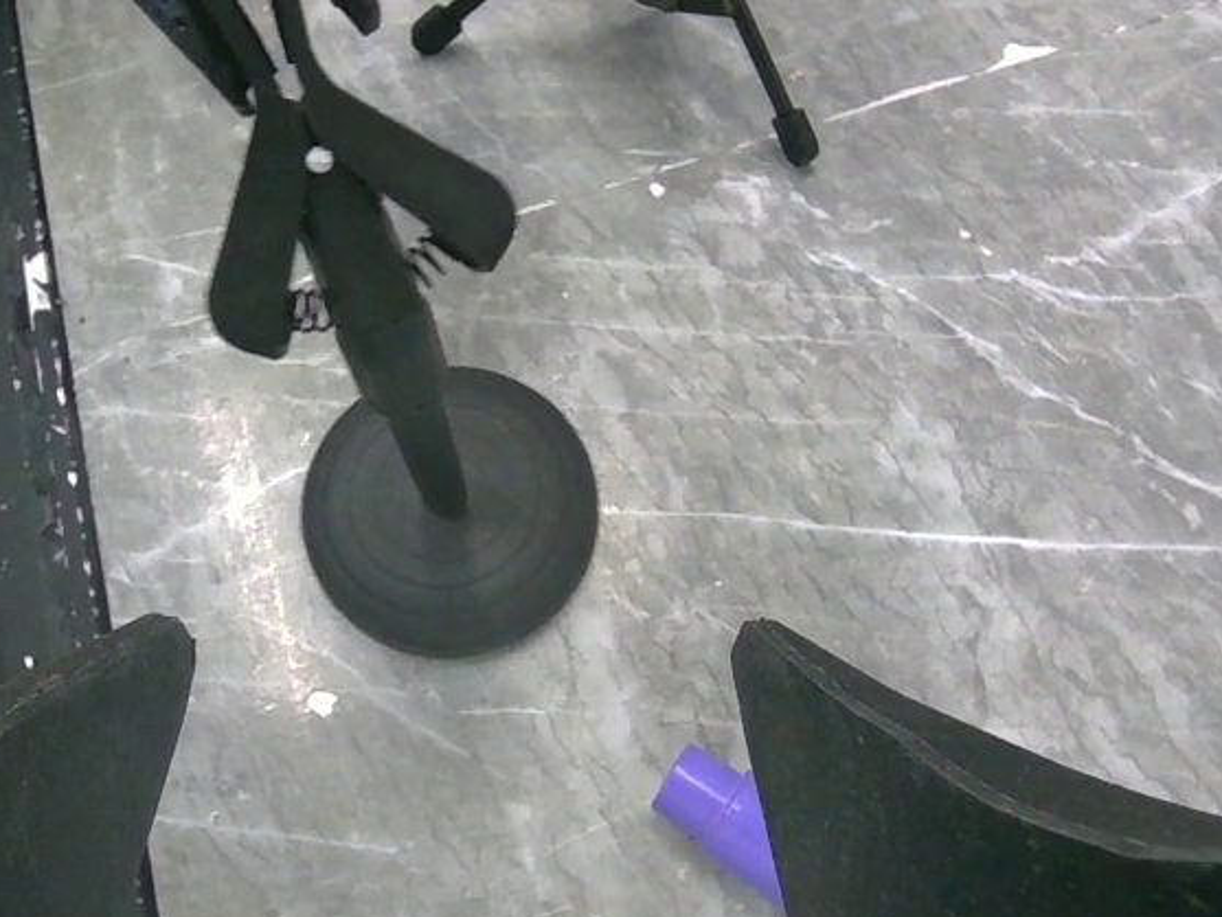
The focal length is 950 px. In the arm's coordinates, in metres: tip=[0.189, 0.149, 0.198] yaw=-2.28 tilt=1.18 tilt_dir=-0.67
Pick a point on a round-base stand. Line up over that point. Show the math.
Round-base stand: pixel (444, 586)
Going straight down, the gripper lands at: (536, 744)
Offset right in the picture ≈ -0.031 m
Offset up in the picture ≈ 0.055 m
Picture right, in the arm's axes = (cos(yaw), sin(yaw)) = (cos(-2.28), sin(-2.28)) = (-0.651, -0.759)
Picture up, in the arm's axes = (-sin(yaw), cos(yaw)) = (0.759, -0.651)
Move = offset right × picture right + offset up × picture up = -0.031 × (-0.651, -0.759) + 0.055 × (0.759, -0.651) = (0.062, -0.012) m
Goal = tip + move = (0.189, 0.149) + (0.062, -0.012) = (0.251, 0.137) m
Length of the move = √(0.062² + (-0.012)²) = 0.063 m
Already lined up (within 0.02 m)? 0.063 ≥ 0.02, so no
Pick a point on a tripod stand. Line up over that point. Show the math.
Tripod stand: pixel (786, 121)
Going straight down, the gripper lands at: (536, 744)
Offset right in the picture ≈ 0.105 m
Offset up in the picture ≈ 0.237 m
Picture right, in the arm's axes = (cos(yaw), sin(yaw)) = (cos(-2.28), sin(-2.28)) = (-0.651, -0.759)
Picture up, in the arm's axes = (-sin(yaw), cos(yaw)) = (0.759, -0.651)
Move = offset right × picture right + offset up × picture up = 0.105 × (-0.651, -0.759) + 0.237 × (0.759, -0.651) = (0.112, -0.234) m
Goal = tip + move = (0.189, 0.149) + (0.112, -0.234) = (0.301, -0.085) m
Length of the move = √(0.112² + (-0.234)²) = 0.259 m
Already lined up (within 0.02 m)? 0.259 ≥ 0.02, so no
